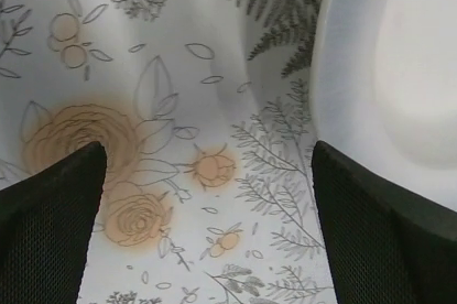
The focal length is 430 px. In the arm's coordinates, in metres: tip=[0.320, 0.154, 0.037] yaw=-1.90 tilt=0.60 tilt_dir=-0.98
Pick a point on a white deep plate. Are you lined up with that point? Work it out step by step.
White deep plate: at (436, 86)
Spot straight below the gripper: (181, 117)
Error right in the picture ≈ 0.124 m
Error up in the picture ≈ -0.002 m
Picture right, in the arm's axes = (cos(yaw), sin(yaw)) = (cos(-1.90), sin(-1.90)) = (-0.323, -0.946)
Picture up, in the arm's axes = (-sin(yaw), cos(yaw)) = (0.946, -0.323)
Move = error right × picture right + error up × picture up = 0.124 × (-0.323, -0.946) + (-0.002) × (0.946, -0.323) = (-0.042, -0.117) m
New position = tip + move = (0.320, 0.154) + (-0.042, -0.117) = (0.278, 0.037) m
Distance to move = √((-0.042)² + (-0.117)²) = 0.124 m
Lined up (within 0.02 m)? 0.124 ≥ 0.02, so no
